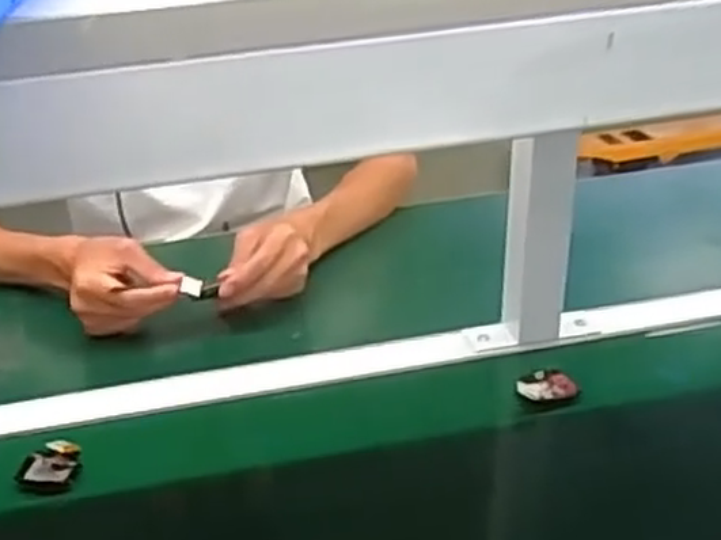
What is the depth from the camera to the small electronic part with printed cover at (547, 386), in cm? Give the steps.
Opposite edges: (515, 392), (576, 383)
Actual span across the view: about 5.2 cm
Span in pixels = sqrt((576 - 515)^2 + (392 - 383)^2) = 62 px
Focal length: about 950 px
Distance from the camera = focal length * actual span / span in pixels = 950 * 5.2 / 62 = 79.7 cm
